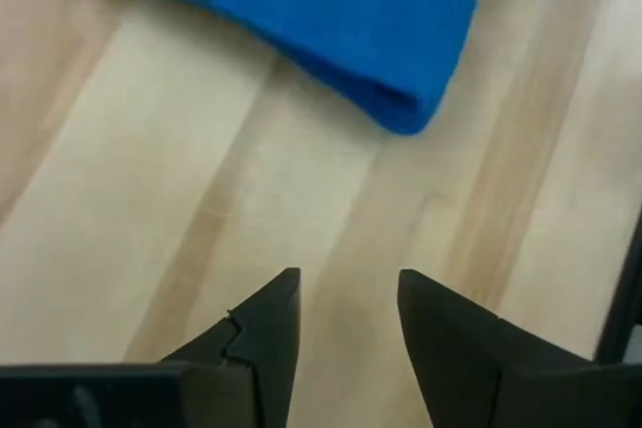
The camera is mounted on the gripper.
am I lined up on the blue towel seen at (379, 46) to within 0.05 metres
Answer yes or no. no
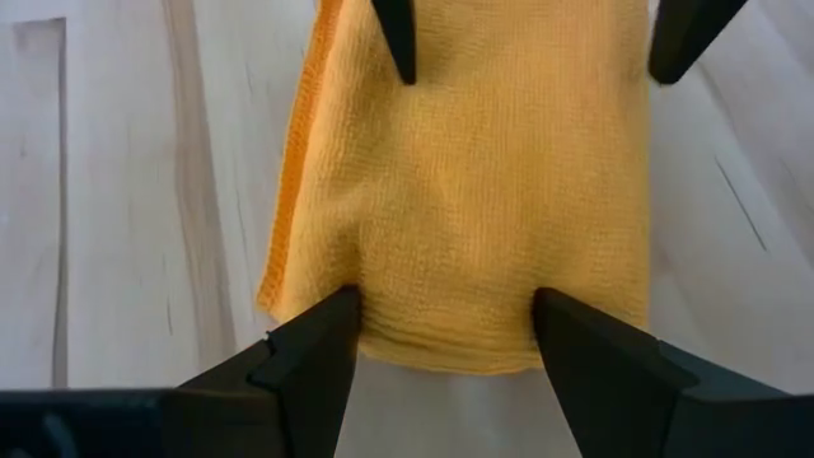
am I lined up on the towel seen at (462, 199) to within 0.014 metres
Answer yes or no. no
